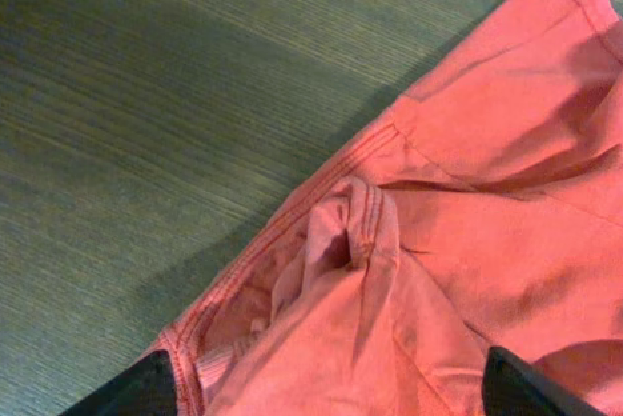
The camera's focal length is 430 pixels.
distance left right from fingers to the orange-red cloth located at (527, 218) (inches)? right 4
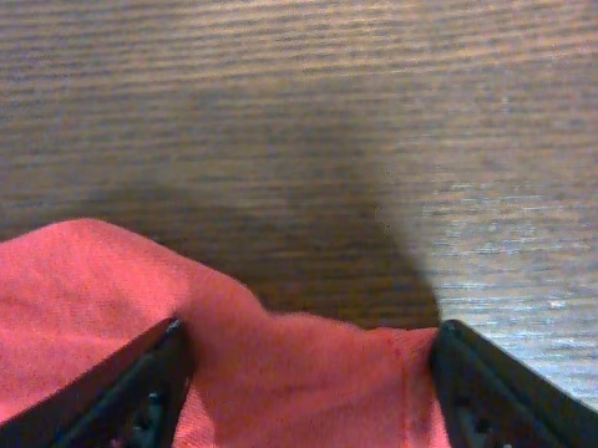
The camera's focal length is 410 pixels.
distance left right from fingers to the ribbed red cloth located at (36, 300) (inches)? left 3
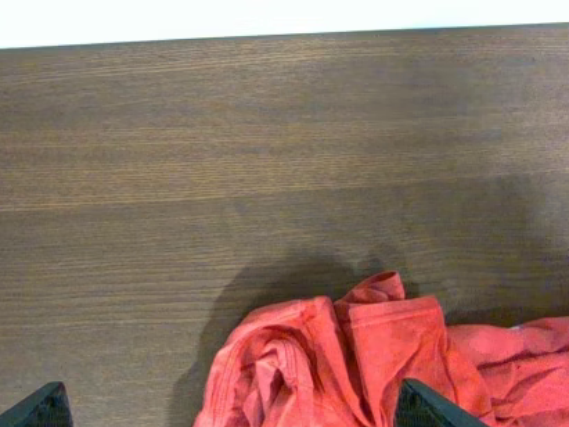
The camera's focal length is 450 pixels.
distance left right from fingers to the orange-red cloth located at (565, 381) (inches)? right 10
